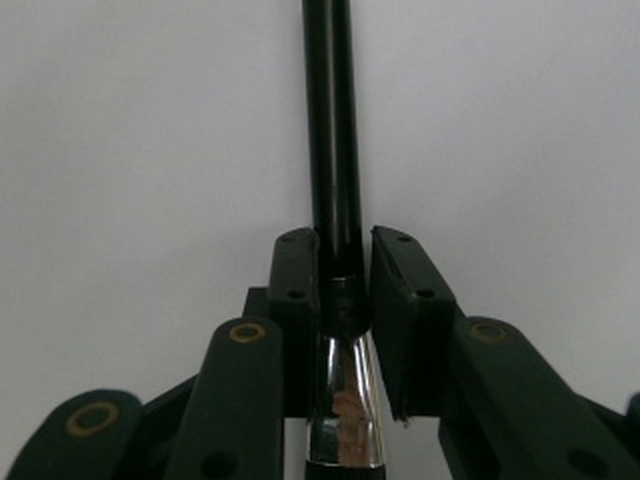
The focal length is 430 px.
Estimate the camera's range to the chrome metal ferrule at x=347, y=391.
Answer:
3.4 inches.
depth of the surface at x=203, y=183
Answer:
4.3 inches.
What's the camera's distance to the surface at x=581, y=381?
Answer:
4.5 inches.
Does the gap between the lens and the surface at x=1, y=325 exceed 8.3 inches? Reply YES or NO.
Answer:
NO.
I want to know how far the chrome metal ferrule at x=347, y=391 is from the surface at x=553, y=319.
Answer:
2.4 inches.
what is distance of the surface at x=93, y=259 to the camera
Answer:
4.2 inches.
